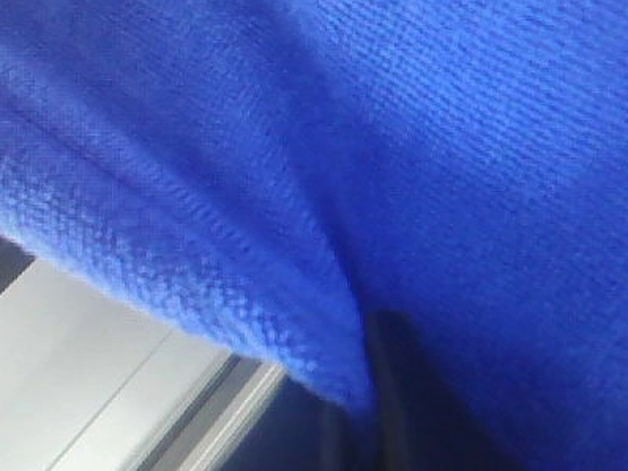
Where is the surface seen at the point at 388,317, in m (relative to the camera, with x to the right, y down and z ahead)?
(0.011, 0.012, 0.117)

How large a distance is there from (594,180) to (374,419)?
0.129ft

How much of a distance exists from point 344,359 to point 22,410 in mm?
248

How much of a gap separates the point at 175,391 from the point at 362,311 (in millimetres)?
234

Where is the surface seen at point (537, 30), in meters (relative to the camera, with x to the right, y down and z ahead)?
(0.026, -0.024, 0.091)

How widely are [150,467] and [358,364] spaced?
26.1cm

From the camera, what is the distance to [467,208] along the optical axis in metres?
0.105

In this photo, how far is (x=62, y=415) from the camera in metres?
0.320

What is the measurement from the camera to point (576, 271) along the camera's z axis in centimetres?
10.1

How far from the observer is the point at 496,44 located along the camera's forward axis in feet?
0.307

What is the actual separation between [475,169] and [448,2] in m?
0.022

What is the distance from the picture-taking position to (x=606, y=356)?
0.102 m

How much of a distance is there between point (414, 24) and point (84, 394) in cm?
26.3

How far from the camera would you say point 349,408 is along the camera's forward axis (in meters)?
0.093

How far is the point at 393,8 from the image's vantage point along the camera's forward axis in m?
0.097

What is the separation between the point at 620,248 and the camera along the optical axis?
97mm

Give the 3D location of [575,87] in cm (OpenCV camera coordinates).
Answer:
(3.1, -1.8, 9.2)

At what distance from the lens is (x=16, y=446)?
0.315 meters
